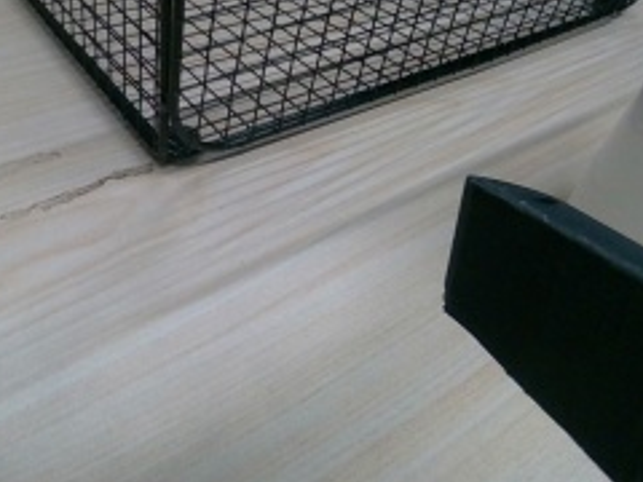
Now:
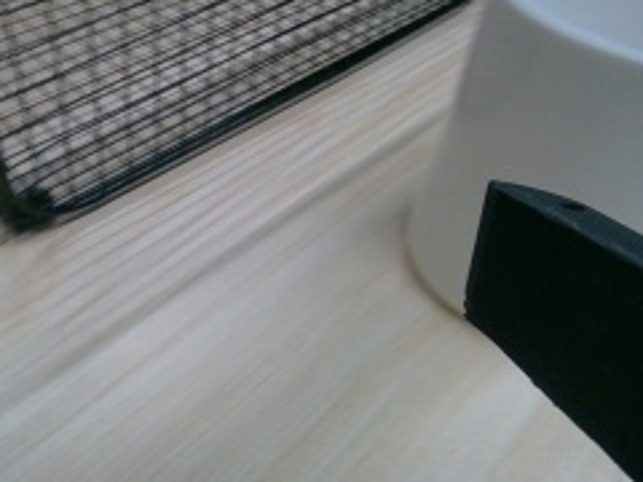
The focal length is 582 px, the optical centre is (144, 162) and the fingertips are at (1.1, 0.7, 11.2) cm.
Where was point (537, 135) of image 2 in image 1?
out of view
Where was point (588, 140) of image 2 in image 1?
out of view
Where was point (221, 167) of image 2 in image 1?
[362, 133]
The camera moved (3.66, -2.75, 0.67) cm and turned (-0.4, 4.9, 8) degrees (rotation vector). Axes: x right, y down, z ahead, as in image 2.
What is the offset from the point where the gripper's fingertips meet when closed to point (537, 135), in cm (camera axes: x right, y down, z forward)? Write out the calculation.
Match in image 1: out of view, so can't triangulate
Estimated depth: about 13.6 cm
Right of the camera = (x - centre x) * depth / focal length = (537 - 144) * 13.6 / 582 = 9.2 cm
Down from the camera = (y - centre y) * depth / focal length = (135 - 162) * 13.6 / 582 = -0.6 cm
From the fingertips = (right, down, depth) - fingertips = (9.2, -0.6, 13.6) - (1.1, 0.7, 11.2) = (8.1, -1.3, 2.4) cm
Between the fingers? no
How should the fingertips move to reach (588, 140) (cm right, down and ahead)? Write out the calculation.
Match in image 1: out of view, so can't triangulate
Estimated depth: about 12.8 cm
Right of the camera = (x - centre x) * depth / focal length = (588 - 144) * 12.8 / 582 = 9.8 cm
Down from the camera = (y - centre y) * depth / focal length = (140 - 162) * 12.8 / 582 = -0.5 cm
From the fingertips = (right, down, depth) - fingertips = (9.8, -0.5, 12.8) - (1.1, 0.7, 11.2) = (8.7, -1.2, 1.6) cm
Between the fingers? no
